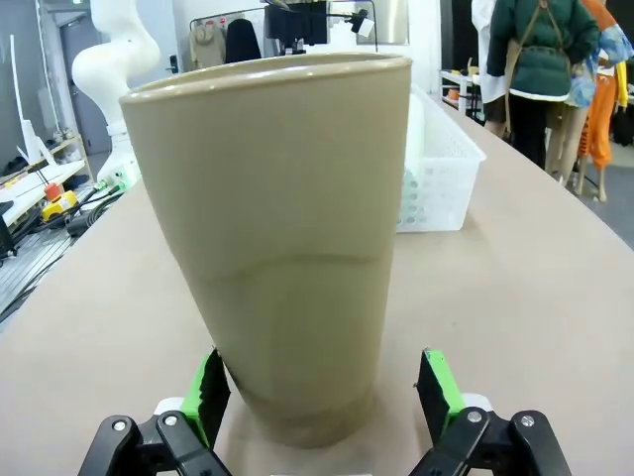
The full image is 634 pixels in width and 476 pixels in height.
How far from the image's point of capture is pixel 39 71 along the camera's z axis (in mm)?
2396

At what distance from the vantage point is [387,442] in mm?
154

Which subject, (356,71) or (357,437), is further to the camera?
(357,437)

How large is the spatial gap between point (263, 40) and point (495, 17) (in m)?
2.65

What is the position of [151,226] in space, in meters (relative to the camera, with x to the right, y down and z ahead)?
(-0.185, -0.024, 0.362)

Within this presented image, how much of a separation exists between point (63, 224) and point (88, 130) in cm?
446.1

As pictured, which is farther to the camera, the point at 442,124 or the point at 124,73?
the point at 124,73

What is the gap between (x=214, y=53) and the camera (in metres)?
3.29

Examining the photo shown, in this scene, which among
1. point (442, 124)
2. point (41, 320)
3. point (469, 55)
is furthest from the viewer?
point (469, 55)

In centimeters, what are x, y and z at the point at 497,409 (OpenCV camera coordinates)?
(9.3, 8.5, 16.1)

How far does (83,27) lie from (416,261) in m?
5.10

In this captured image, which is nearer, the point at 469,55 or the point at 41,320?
the point at 41,320

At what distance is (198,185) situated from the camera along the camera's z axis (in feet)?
0.26

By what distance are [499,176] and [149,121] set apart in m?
0.43

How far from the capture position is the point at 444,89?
2.94 metres

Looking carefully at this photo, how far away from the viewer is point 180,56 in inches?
127.73

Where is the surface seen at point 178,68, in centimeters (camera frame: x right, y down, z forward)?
(-148.1, -186.6, 322.4)

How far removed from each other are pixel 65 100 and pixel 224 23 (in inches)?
95.62

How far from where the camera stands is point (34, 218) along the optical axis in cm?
65.8

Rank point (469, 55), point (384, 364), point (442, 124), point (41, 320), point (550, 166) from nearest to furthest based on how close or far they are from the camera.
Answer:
point (384, 364), point (41, 320), point (442, 124), point (550, 166), point (469, 55)

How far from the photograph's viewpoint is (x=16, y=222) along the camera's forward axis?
27.70 inches

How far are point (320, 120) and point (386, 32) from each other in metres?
3.95

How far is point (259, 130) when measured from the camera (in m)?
0.07
